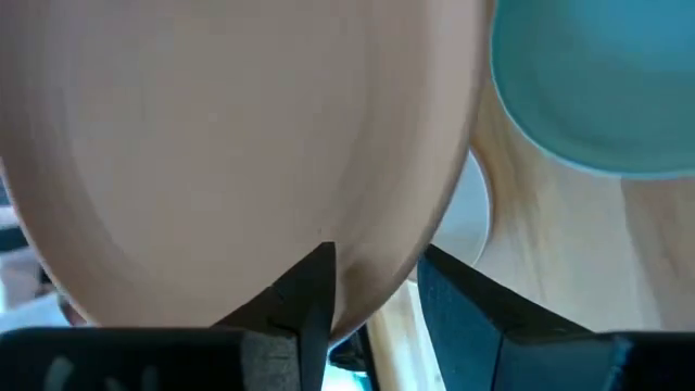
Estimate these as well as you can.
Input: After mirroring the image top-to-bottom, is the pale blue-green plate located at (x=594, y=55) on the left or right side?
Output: right
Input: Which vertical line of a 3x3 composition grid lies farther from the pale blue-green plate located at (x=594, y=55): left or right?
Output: left
